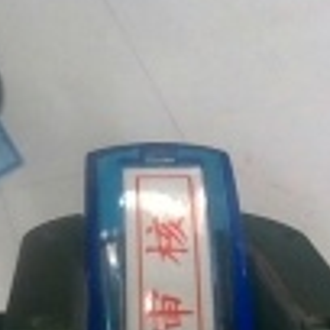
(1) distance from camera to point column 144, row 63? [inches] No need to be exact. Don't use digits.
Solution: Fifteen inches
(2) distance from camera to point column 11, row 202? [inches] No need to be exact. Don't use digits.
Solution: Twelve inches
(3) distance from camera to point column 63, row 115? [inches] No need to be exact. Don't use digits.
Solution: Fourteen inches
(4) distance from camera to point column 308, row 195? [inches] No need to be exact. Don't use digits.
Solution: Thirteen inches
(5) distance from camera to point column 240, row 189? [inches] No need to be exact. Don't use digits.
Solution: Thirteen inches
